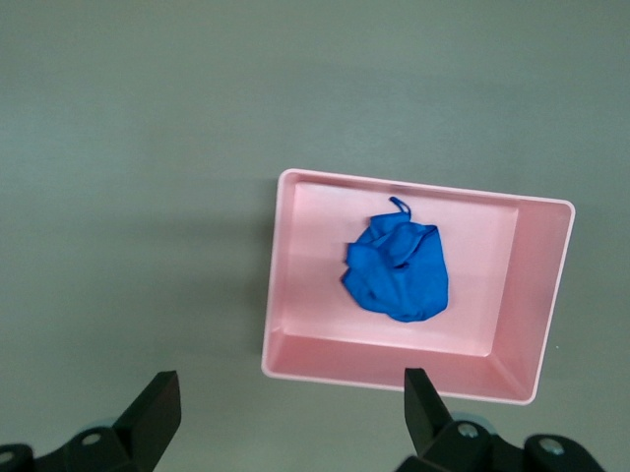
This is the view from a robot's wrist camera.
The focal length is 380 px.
The horizontal offset in the image from the tool tip to the cloth located at (397, 277) is 0.112 meters right.
The remaining forward travel before the fingers are even with the cloth located at (397, 277) is 0.306 meters.
